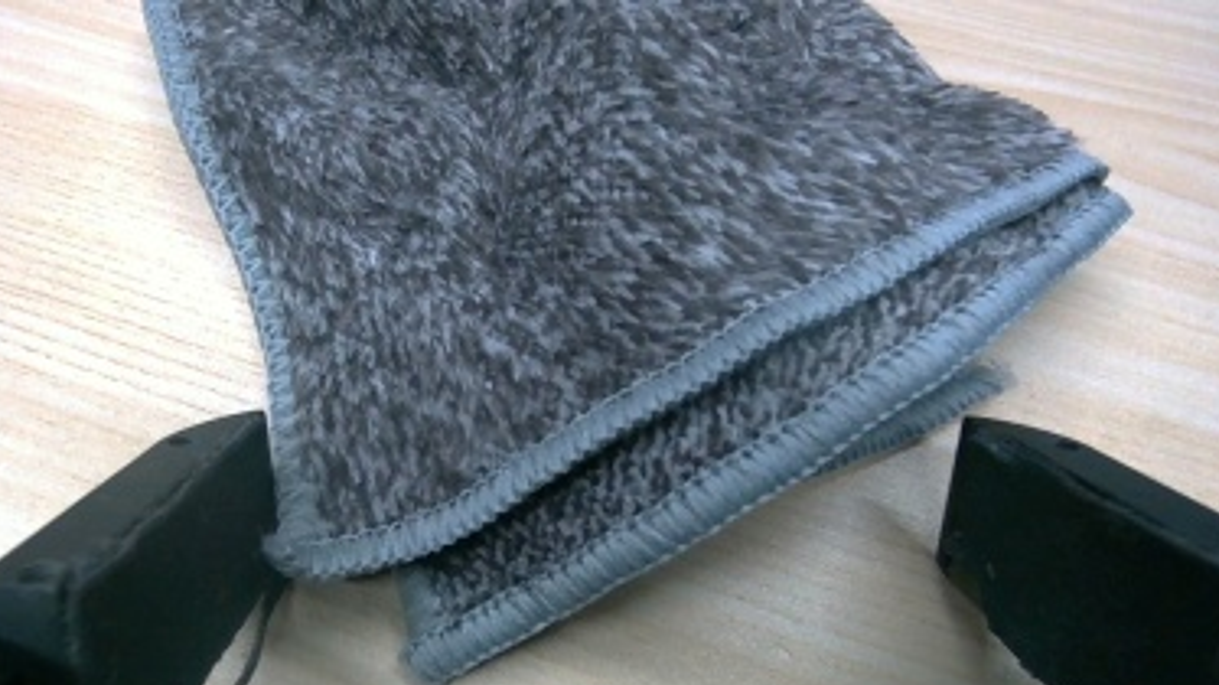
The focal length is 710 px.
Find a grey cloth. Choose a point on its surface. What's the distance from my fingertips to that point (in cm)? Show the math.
Where the fingertips would meet: pixel (602, 432), depth ≈ 11.2 cm
Grey cloth: pixel (591, 246), depth ≈ 9.3 cm
Ahead = object depth − fingertip depth = 9.3 − 11.2 = -1.9 cm
Right of the fingertips ≈ -0.3 cm
Down from the fingertips ≈ -2.5 cm
Straight-line distance = √(ahead² + right² + down²) = √((-1.9)² + (-0.3)² + (-2.5)²) = 3.2 cm
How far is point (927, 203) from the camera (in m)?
0.09
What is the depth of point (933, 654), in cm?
9.4
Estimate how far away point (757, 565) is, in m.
0.10
